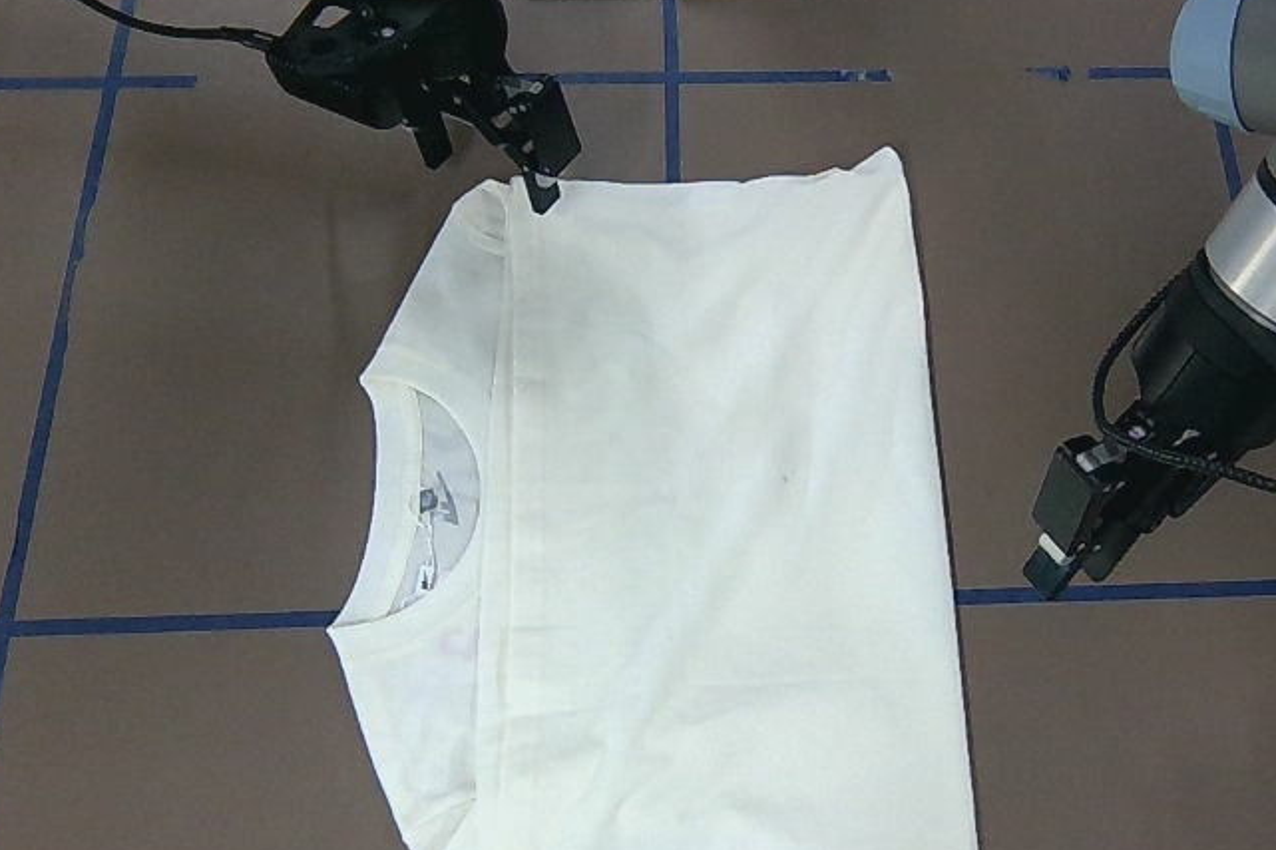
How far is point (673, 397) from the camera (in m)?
0.884
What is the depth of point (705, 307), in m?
0.896
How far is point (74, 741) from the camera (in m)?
0.784
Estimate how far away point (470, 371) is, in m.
0.886
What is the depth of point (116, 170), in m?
0.946
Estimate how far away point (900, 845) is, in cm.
76.6
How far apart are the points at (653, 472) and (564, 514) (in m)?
0.061
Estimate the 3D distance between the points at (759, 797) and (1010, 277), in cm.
39.3
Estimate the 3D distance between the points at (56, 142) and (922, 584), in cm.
66.9
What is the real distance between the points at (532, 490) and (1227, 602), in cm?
43.6
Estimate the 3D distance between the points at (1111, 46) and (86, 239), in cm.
73.8
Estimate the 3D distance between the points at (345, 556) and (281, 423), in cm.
10.2
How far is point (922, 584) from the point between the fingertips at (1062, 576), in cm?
15.0
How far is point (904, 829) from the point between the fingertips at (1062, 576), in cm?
18.6
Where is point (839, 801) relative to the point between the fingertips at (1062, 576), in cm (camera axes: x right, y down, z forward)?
-10.8, 13.7, 8.7
